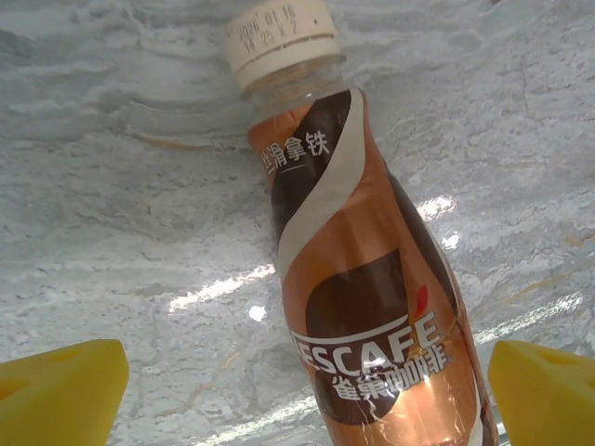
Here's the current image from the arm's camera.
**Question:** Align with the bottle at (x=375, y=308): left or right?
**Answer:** right

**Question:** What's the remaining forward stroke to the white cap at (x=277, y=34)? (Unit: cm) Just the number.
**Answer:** 3.7

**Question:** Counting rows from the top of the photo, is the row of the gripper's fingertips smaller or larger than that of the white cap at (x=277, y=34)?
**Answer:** larger

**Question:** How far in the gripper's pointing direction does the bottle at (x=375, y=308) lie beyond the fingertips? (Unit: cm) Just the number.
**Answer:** 0.8

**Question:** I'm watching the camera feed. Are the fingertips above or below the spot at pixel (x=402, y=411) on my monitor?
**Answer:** above

